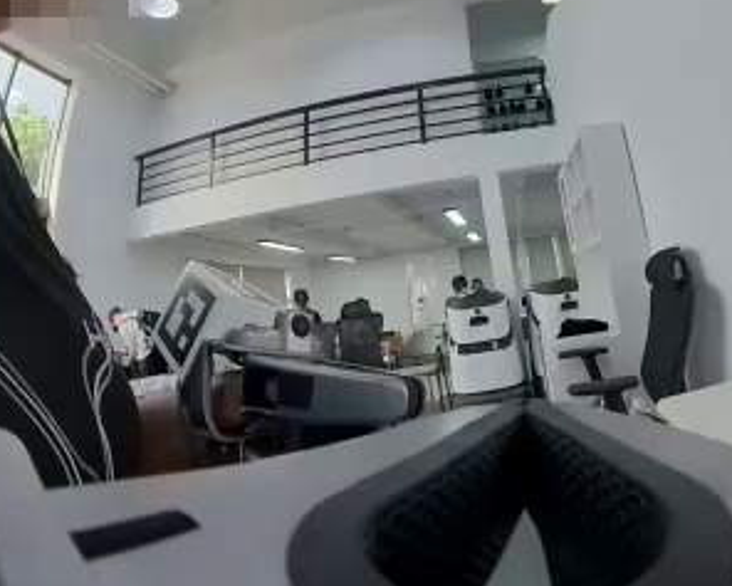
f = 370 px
> From where this photo was taken, how far away is the spot at pixel (631, 8)?
[A] 742 millimetres
[B] 345 millimetres
[C] 506 millimetres
[D] 1090 millimetres
D
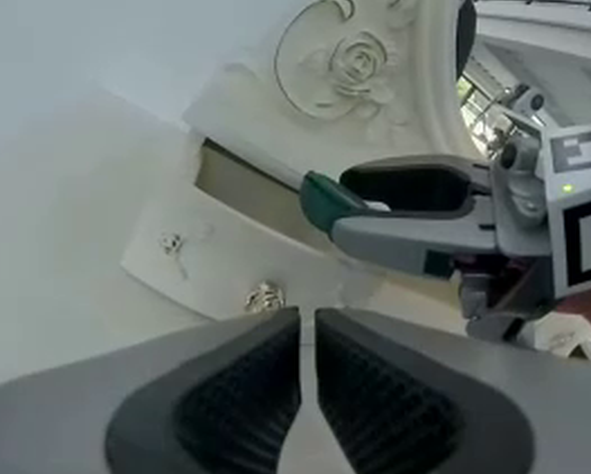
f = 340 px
> From where this photo was taken, how far away is the spot at pixel (317, 187)?
[A] 354 millimetres
[B] 230 millimetres
B
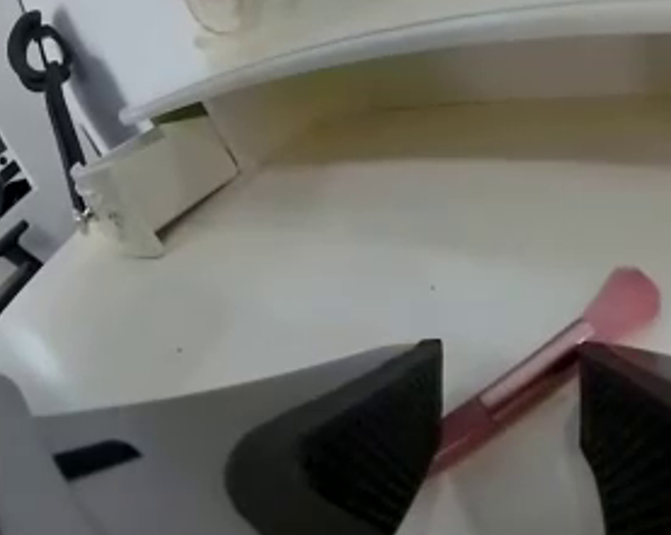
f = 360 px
> From where this photo was taken, how far away is the spot at pixel (323, 378)?
[A] 85 millimetres
[B] 141 millimetres
A
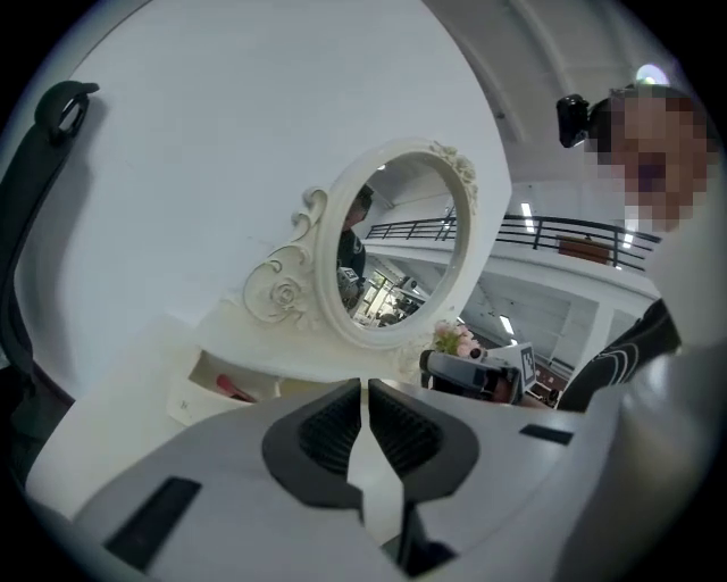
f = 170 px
> From where this photo was taken, how far away is the spot at pixel (506, 233)?
[A] 2605 millimetres
[B] 1572 millimetres
[C] 4318 millimetres
A
